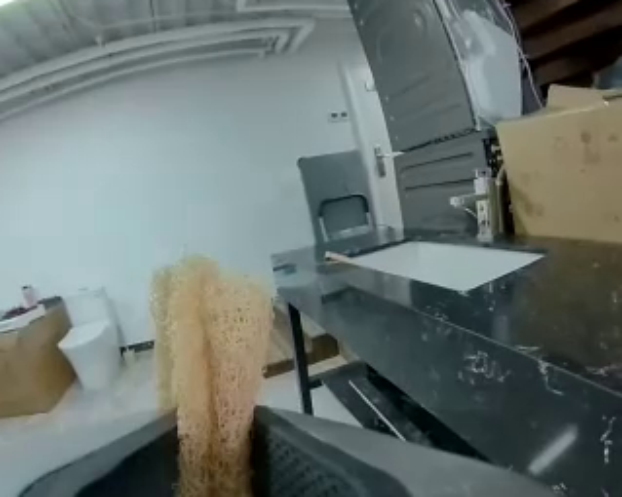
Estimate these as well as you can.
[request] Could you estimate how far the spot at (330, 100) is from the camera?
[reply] 2.87 m
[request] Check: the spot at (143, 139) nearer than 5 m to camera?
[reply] yep
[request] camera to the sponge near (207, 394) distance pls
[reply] 0.09 m
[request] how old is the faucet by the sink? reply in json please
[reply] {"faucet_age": null, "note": "can't tell from the photo"}
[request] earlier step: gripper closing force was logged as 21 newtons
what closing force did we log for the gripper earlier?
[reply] it was logged as 21 newtons.
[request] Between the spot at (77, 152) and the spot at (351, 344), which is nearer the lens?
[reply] the spot at (351, 344)
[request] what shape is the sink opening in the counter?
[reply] it's rectangular.
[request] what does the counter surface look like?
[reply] it's a dark, shiny, stone-look surface with white marks in it.
